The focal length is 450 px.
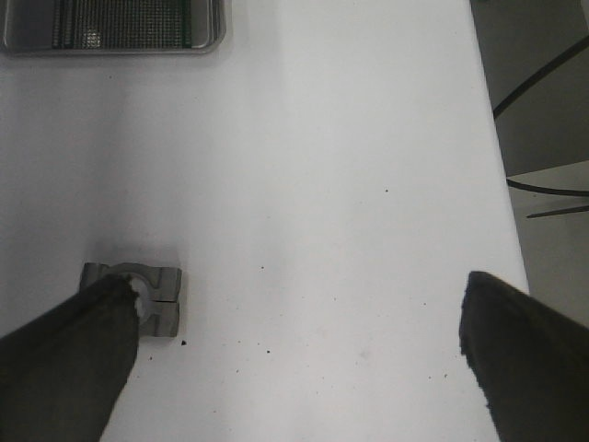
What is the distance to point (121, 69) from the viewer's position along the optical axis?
0.292 meters

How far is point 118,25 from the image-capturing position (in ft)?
0.972

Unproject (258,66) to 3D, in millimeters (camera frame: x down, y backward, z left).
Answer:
(-89, -302, 25)

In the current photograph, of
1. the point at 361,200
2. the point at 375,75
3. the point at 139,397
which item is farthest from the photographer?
the point at 375,75

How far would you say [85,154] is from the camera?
276 mm

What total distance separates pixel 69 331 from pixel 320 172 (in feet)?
0.733

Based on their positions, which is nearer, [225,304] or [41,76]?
[225,304]

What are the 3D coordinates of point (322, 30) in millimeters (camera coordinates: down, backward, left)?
(-117, -313, -19)

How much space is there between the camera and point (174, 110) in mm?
289

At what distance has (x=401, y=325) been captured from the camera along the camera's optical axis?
26.8 centimetres

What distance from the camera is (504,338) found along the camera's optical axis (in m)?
0.083

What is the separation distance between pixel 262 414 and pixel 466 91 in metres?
0.243

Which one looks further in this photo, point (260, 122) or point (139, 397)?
point (260, 122)

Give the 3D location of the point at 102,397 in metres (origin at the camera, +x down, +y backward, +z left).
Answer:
(0.037, -0.085, 0.036)

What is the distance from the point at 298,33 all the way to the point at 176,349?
21.7 cm

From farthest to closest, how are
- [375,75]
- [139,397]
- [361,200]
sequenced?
[375,75] → [361,200] → [139,397]

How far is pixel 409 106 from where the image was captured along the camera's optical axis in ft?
1.000

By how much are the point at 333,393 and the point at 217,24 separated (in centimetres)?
24.2

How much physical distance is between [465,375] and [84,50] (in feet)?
1.004

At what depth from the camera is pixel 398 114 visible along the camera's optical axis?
303mm

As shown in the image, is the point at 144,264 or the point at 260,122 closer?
the point at 144,264

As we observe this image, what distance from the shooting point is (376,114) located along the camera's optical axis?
0.301m

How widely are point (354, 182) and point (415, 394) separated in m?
0.129
